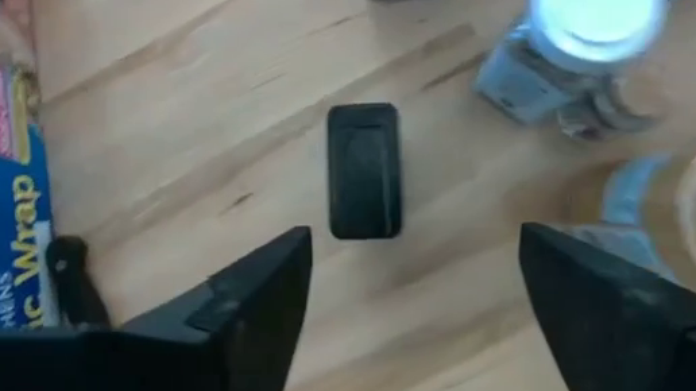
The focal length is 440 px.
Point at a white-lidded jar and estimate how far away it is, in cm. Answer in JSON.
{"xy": [590, 27], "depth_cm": 15.5}
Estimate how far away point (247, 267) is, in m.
0.079
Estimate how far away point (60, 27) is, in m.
0.282
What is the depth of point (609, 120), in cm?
21.1
